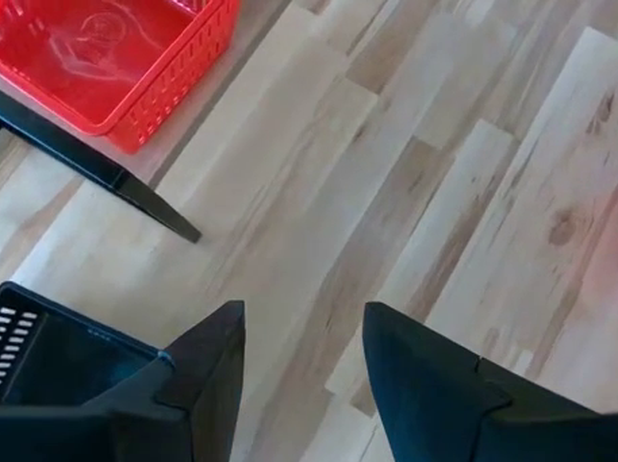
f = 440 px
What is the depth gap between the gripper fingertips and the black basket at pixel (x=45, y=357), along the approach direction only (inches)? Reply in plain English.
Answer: The gripper's remaining advance to be level with the black basket at pixel (x=45, y=357) is 8.0 inches.
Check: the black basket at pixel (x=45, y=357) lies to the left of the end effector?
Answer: yes
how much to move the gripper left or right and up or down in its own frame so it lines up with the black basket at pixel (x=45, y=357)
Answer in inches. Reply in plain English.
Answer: The sideways and vertical offset from the gripper's axis to the black basket at pixel (x=45, y=357) is 7.6 inches to the left and 5.8 inches down.
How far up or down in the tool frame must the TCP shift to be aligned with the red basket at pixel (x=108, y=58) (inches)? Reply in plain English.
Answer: The up/down move of the end effector in its own frame that lines it up with the red basket at pixel (x=108, y=58) is 2.8 inches up.
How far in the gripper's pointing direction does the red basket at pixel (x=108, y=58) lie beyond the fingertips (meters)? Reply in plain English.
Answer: Depth-wise, along the approach, the red basket at pixel (x=108, y=58) lies in front of the fingers by 0.171 meters.
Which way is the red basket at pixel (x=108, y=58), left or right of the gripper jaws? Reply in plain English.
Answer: Measured against the claw, the red basket at pixel (x=108, y=58) lies left.
